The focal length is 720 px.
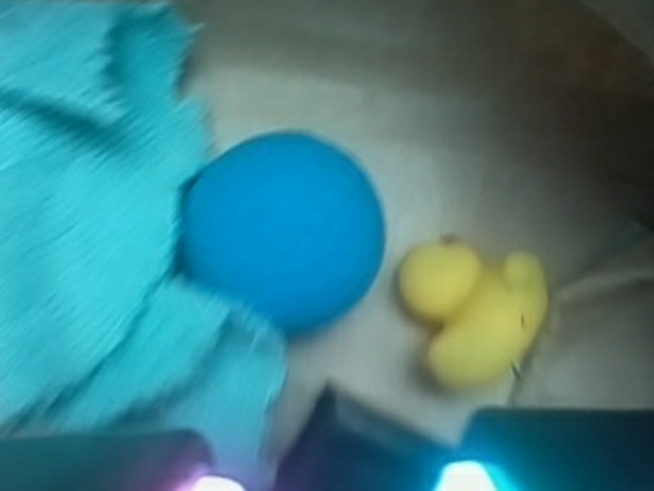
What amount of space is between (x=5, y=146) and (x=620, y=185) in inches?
5.73

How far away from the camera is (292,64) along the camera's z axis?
174 millimetres

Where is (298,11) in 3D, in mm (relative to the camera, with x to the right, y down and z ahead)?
(-7, -55, 168)

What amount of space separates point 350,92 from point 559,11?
52 millimetres

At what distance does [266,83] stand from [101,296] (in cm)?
7.0

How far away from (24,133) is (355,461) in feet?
0.317

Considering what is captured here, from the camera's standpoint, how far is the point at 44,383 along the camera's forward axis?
12.4cm

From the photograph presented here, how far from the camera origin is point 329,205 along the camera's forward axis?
0.139 m

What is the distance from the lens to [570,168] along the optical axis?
18.3 centimetres

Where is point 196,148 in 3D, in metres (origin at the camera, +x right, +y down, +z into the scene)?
(-0.029, -0.021, 0.157)

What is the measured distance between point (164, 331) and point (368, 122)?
0.251 ft

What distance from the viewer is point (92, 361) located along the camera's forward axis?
0.129 meters

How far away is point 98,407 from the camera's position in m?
0.131

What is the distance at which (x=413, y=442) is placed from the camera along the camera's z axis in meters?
0.157

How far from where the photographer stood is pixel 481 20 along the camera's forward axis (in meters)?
0.168

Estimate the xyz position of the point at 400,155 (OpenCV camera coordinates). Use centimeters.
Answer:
(1.9, -2.2, 18.0)

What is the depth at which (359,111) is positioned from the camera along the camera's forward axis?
0.178 m

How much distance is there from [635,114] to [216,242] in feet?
0.359
